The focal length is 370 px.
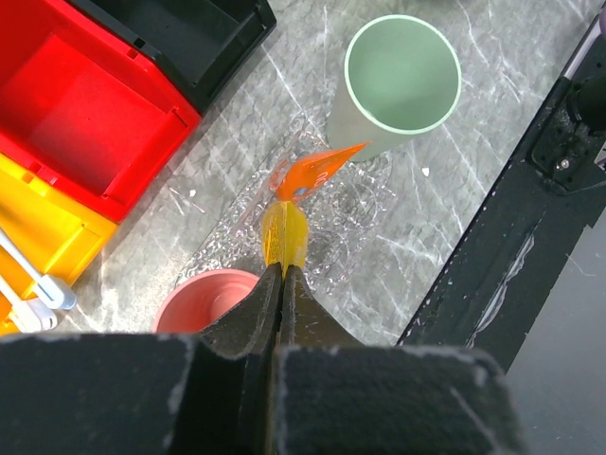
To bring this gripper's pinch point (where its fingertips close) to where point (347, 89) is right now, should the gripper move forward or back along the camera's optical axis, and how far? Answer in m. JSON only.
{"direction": "forward", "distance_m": 0.102}

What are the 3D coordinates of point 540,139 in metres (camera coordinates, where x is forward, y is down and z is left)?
(0.412, -0.101, -0.268)

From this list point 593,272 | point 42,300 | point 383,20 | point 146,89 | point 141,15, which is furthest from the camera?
point 593,272

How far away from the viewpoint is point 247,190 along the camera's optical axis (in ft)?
1.206

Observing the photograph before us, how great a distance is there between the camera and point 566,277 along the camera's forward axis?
410 millimetres

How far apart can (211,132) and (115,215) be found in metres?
0.122

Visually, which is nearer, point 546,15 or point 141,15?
point 141,15

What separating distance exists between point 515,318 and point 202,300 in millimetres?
328

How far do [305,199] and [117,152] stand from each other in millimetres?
186

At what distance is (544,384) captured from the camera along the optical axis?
0.397 metres

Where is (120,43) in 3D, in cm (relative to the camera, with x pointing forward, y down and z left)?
(28.4, -14.5, 14.0)

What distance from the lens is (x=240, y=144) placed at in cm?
37.1

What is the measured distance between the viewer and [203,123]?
367 millimetres

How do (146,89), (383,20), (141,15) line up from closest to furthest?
1. (383,20)
2. (146,89)
3. (141,15)

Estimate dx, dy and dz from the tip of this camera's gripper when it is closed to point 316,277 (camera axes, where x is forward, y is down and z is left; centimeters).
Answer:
(22.1, 2.9, -2.1)

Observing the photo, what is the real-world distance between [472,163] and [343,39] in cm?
19.5

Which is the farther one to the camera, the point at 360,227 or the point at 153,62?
the point at 360,227

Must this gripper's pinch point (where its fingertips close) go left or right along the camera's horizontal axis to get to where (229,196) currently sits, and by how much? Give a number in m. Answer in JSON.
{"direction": "left", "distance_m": 0.065}

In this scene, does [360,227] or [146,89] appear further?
[360,227]

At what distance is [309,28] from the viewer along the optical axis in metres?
0.392

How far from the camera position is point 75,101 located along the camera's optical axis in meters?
0.349

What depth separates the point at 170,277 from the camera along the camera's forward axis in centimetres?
35.1

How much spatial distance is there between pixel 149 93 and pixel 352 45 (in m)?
0.188

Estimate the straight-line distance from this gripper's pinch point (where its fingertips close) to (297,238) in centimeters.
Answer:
1.6

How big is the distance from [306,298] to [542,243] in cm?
40.2

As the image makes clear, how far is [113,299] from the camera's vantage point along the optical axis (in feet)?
1.122

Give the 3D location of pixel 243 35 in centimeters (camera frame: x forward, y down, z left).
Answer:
(33.9, -17.9, 5.3)
